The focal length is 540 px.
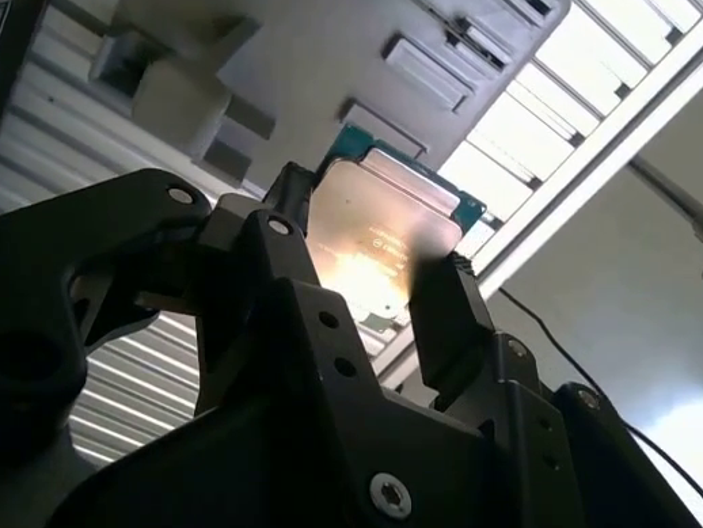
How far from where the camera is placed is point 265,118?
1.111 ft

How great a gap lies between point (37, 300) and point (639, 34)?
363 mm

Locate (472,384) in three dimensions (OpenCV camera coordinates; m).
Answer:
(0.026, 0.025, 0.114)

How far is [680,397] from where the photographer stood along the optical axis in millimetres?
1631

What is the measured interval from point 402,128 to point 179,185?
256 mm

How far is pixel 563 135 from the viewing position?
356mm

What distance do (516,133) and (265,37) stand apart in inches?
6.81

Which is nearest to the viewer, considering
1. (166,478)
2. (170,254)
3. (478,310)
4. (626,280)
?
(166,478)

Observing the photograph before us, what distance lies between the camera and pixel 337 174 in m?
0.135

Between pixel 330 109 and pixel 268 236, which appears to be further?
pixel 330 109

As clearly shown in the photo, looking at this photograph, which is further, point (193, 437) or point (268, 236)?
point (268, 236)

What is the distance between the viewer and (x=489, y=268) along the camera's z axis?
1.359 ft

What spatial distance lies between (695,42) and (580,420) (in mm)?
319

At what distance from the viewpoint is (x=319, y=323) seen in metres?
0.083

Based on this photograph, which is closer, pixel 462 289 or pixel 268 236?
pixel 268 236

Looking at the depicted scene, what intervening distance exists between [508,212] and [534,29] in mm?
127

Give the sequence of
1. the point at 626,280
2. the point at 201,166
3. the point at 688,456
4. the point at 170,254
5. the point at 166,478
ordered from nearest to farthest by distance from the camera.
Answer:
the point at 166,478
the point at 170,254
the point at 201,166
the point at 626,280
the point at 688,456

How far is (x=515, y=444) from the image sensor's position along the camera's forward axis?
83 millimetres

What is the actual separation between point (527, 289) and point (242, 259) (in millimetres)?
1413

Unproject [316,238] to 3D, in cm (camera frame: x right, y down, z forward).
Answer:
(-0.9, -0.7, 14.4)

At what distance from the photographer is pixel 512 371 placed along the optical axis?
4.27 inches

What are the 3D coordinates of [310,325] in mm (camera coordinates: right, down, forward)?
(-6, 9, 82)

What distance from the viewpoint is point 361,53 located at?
0.320 metres
